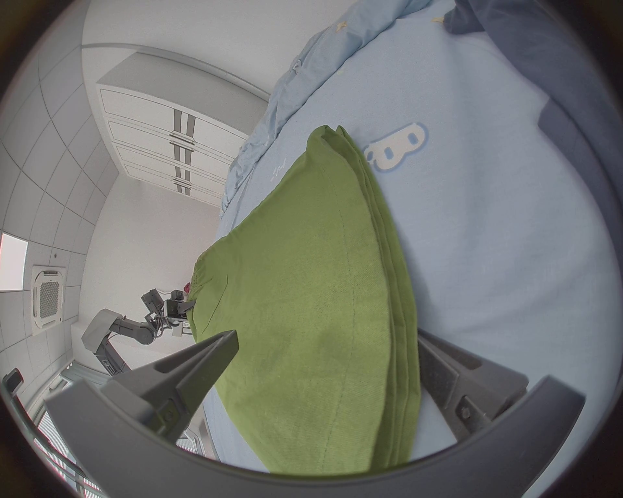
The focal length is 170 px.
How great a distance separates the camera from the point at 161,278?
244.2 cm

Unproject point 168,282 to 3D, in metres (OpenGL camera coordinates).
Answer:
(-2.650, -0.604, -2.536)

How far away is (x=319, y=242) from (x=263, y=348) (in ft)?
0.314

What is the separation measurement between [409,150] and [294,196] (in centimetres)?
10.0

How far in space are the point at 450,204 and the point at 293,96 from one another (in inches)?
18.71

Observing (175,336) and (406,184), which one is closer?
(406,184)

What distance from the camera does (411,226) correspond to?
7.6cm

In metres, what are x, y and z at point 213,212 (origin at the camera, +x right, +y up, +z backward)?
(-1.547, 0.584, -2.401)

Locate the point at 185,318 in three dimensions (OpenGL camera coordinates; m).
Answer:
(-0.352, -0.194, -0.385)

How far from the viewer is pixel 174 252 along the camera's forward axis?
2.382m

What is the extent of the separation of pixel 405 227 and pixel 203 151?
1.734 metres

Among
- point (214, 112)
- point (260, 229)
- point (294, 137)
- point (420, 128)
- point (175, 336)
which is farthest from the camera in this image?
point (175, 336)

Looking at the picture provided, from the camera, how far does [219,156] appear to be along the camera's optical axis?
1.268 m

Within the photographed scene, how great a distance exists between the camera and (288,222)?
0.492 ft

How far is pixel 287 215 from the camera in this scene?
0.153 m

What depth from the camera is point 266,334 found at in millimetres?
125

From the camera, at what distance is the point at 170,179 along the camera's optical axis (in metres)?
1.626

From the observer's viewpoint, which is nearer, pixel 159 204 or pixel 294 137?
pixel 294 137

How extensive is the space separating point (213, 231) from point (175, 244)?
2.296 feet

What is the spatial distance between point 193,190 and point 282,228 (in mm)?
2409

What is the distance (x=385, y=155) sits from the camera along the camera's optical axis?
10.0 cm

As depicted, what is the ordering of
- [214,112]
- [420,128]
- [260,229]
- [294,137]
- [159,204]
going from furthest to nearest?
[159,204]
[214,112]
[294,137]
[260,229]
[420,128]

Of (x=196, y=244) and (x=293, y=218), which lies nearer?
(x=293, y=218)
